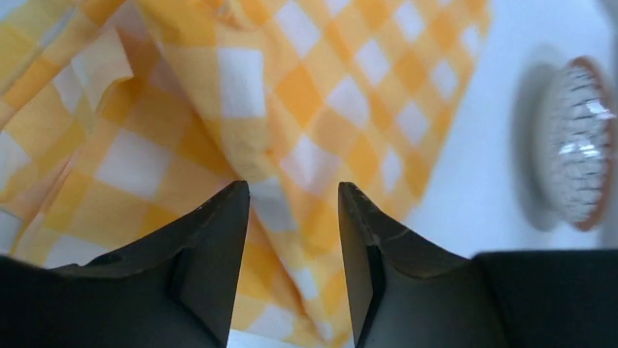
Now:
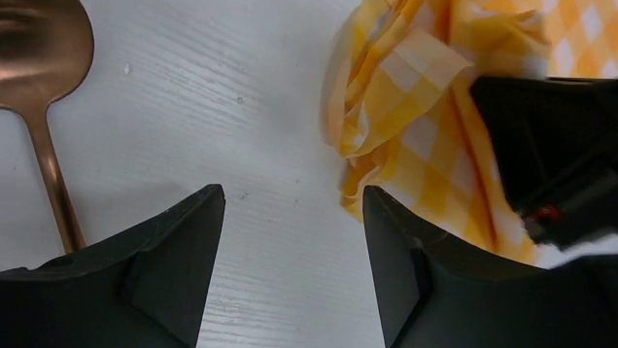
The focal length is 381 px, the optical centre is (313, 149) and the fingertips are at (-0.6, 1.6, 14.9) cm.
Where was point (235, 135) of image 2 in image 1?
out of view
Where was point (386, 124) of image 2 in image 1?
[50, 160]
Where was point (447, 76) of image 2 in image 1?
[100, 90]
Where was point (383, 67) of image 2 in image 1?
[55, 83]
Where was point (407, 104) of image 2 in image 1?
[74, 130]
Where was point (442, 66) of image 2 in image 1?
[100, 77]
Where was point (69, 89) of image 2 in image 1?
out of view
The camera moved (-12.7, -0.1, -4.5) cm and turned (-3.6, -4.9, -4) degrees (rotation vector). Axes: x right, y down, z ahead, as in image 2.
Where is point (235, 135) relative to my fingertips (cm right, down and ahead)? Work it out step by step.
Same point in image 1: out of view, so can't triangulate
Depth by eye ≈ 17.7 cm
Right of the camera = (x - centre x) × depth / focal length = (235 - 313) × 17.7 / 381 = -3.6 cm
Down from the camera = (y - centre y) × depth / focal length = (135 - 149) × 17.7 / 381 = -0.7 cm
Offset = (right, down, depth) - fingertips = (-3.6, -0.7, 17.7) - (-0.6, 1.6, 14.9) = (-3.0, -2.3, 2.8) cm
If I closed now, would that point be between the fingertips? no
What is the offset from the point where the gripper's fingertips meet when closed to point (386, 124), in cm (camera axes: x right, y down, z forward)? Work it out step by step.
Same point in image 1: (50, 160)
Lens distortion: small
Without the rotation = (50, 160) rotated by (3.6, 4.9, 4) degrees = (96, 120)
Disparity in x = 96 - 386 = -290 px
Pixels from centre = 96 - 313 = -217 px
Depth = (focal length × move right - pixels from centre × move ahead) / disparity = (381 × (-12.7) - (-217) × (-4.5)) / (-290) = (-4838.7 - 976.5) / (-290) = -5815.2 / (-290) = 20.1 cm
Right of the camera = (x - centre x) × depth / focal length = (386 - 313) × 20.1 / 381 = 3.9 cm
Down from the camera = (y - centre y) × depth / focal length = (124 - 149) × 20.1 / 381 = -1.3 cm
Offset = (right, down, depth) - fingertips = (3.9, -1.3, 20.1) - (-0.6, 1.6, 14.9) = (4.5, -2.9, 5.2) cm
If I closed now, would that point be between the fingertips? no
